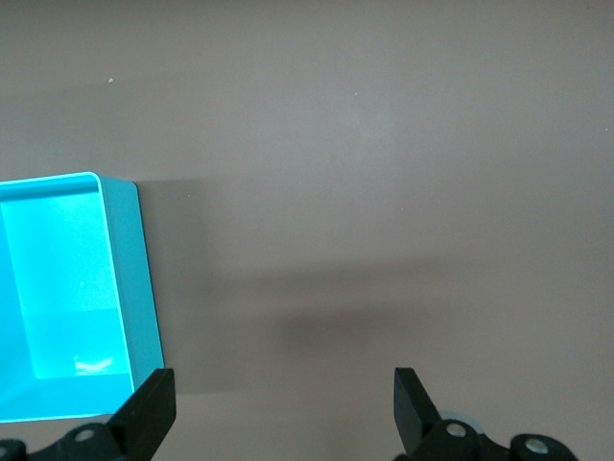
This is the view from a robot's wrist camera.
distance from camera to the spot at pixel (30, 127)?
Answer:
About 21.7 in.
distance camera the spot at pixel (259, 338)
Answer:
Roughly 22.4 in.
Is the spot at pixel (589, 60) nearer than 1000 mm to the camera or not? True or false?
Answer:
True.
